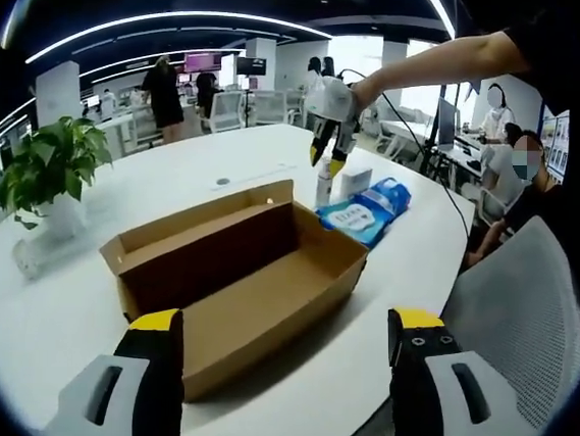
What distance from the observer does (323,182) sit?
45.6 centimetres

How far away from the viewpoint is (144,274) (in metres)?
0.217

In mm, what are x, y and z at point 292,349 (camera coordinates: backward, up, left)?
(-237, -166, -3)

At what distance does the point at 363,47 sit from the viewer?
3.999 metres

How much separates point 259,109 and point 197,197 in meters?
2.903

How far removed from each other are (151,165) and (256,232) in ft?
2.111

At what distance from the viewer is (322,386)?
0.642 feet

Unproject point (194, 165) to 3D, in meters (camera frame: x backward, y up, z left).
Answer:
(-0.681, 0.180, 0.332)

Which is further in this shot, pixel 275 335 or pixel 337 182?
pixel 337 182

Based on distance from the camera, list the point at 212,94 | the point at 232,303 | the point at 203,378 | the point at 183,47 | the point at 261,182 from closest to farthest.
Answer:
1. the point at 203,378
2. the point at 232,303
3. the point at 261,182
4. the point at 212,94
5. the point at 183,47

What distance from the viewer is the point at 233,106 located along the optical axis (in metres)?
2.437

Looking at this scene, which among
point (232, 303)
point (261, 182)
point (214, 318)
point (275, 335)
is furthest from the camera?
point (261, 182)

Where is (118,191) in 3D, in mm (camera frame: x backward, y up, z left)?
(-527, 85, 549)

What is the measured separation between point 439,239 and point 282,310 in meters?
0.410

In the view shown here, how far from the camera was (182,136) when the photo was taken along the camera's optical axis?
252.4cm

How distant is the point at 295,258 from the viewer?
36.5 cm

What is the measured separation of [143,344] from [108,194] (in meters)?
0.700

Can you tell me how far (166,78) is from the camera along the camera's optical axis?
6.266 ft

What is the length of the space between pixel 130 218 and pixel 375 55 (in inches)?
232.07

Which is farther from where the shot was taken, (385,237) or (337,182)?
(337,182)

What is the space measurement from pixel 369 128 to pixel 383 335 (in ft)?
17.139

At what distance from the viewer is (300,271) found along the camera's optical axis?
343mm

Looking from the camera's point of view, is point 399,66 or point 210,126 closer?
point 399,66
